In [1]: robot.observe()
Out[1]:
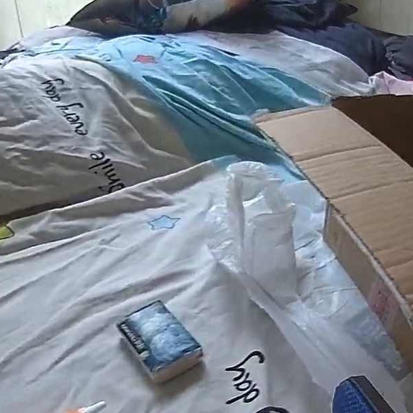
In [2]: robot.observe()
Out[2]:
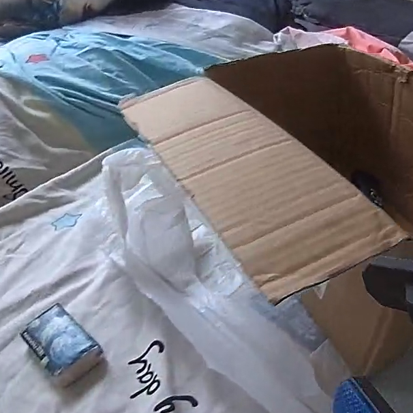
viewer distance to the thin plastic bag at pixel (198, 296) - 348 millimetres
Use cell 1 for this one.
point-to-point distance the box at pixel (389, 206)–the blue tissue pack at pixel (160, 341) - 196 millimetres
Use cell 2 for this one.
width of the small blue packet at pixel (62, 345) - 46 millimetres
